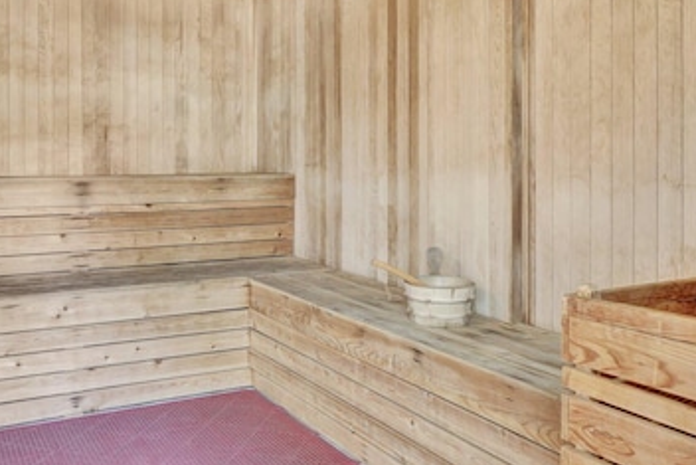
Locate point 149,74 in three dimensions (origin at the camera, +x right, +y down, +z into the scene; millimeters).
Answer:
(-1239, -985, 4298)

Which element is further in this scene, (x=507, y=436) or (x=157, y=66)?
(x=157, y=66)

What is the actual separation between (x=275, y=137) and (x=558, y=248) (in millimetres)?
2269

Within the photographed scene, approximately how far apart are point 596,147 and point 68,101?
298 cm

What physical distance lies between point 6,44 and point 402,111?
2290 millimetres

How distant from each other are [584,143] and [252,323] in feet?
6.34

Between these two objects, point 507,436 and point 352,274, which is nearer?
point 507,436

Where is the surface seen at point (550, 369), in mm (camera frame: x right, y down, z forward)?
(608, 405, 2254)

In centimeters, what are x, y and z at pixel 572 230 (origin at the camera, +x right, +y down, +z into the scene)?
(78, -1, 257)

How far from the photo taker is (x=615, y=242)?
7.94 ft

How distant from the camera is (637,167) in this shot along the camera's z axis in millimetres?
2325

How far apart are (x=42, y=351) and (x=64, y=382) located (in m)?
0.18

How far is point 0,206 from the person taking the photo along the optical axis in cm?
350

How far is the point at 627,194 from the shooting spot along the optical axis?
2.36 m

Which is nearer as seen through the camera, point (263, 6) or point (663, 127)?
point (663, 127)

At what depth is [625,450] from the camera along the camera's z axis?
5.25 feet

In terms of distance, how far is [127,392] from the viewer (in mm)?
3431

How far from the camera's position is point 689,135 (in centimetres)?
217

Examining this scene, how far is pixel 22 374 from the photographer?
10.5ft

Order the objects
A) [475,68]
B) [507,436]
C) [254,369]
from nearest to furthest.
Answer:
1. [507,436]
2. [475,68]
3. [254,369]

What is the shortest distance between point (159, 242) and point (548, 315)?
2.17m

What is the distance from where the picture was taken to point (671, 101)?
2.21 m

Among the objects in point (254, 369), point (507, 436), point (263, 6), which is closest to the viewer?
point (507, 436)
